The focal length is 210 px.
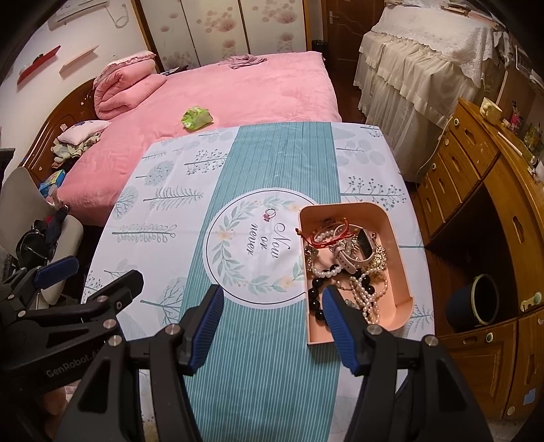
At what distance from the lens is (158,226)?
0.359m

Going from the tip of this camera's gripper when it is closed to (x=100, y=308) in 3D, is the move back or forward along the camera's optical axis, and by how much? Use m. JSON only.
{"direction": "back", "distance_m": 0.052}

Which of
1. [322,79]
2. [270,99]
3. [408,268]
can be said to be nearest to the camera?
[408,268]

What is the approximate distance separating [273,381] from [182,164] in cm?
47.4

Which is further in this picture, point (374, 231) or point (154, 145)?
point (154, 145)

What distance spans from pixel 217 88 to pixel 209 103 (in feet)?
0.774

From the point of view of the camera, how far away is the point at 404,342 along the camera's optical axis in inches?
2.71

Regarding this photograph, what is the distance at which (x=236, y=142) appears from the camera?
1.490 feet

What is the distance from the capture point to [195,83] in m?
1.178

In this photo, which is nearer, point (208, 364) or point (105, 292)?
point (105, 292)

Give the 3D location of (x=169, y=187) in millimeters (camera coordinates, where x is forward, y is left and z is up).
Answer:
(409, 225, 102)

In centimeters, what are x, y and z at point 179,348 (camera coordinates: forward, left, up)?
(6.9, 3.8, -4.7)

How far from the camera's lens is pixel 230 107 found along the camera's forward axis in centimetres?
81.7

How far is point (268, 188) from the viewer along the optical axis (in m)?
0.367

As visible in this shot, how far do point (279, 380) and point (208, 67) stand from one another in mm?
2217

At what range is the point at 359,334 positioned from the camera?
0.077m

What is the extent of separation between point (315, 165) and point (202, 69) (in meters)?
1.899

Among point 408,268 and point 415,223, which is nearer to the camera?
point 408,268

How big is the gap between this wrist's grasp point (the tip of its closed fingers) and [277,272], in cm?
16.1

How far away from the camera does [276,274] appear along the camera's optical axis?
288 millimetres

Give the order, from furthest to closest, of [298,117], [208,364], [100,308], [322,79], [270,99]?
[322,79]
[270,99]
[298,117]
[208,364]
[100,308]

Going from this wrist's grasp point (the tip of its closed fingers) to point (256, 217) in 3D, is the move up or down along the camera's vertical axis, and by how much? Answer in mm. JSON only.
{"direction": "up", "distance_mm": 64}

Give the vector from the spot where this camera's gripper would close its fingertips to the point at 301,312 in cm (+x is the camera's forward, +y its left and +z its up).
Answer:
(12.9, -3.6, -6.6)

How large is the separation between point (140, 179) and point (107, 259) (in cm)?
22.3

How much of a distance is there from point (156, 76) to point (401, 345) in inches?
94.67

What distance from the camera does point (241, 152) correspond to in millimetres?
431

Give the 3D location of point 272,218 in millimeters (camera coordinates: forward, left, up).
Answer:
(335, 0, 26)
